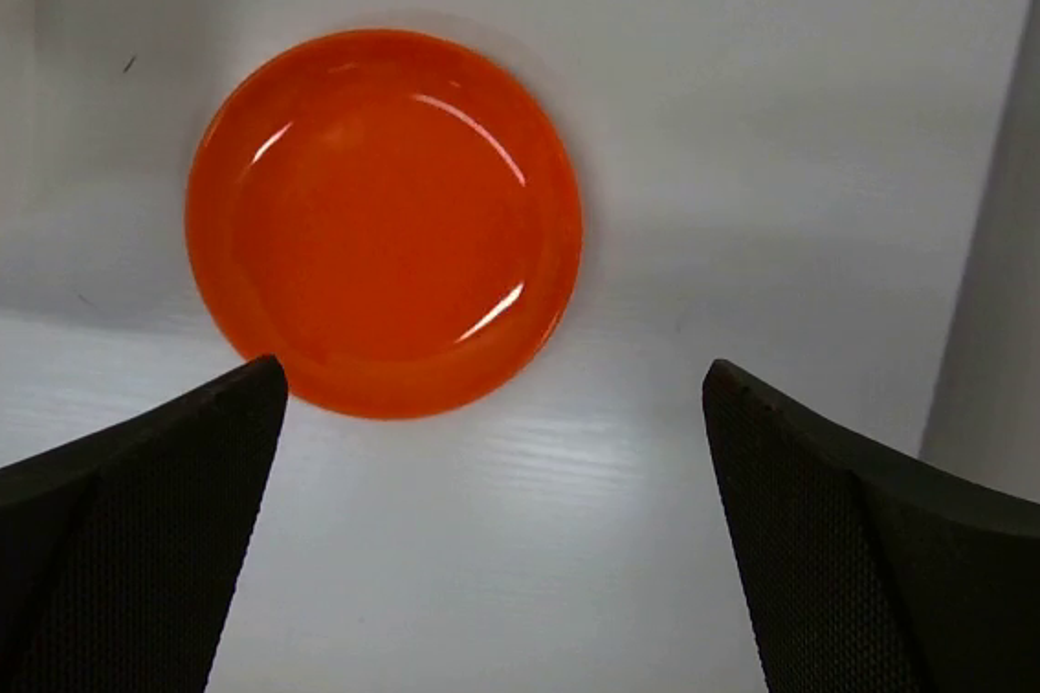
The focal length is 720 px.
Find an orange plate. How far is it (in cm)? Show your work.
Location: (384, 211)
Opposite edges: (225, 103), (545, 340)
Size in pixels = √((545 − 225)² + (340 − 103)²) = 398 px
Physical size ≈ 15.1 cm
Depth = focal length × physical size / size in pixels = 720 × 15.1 / 398 = 27.3 cm
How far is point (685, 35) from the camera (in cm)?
28.0
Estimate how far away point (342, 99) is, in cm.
27.2
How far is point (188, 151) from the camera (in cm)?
28.0
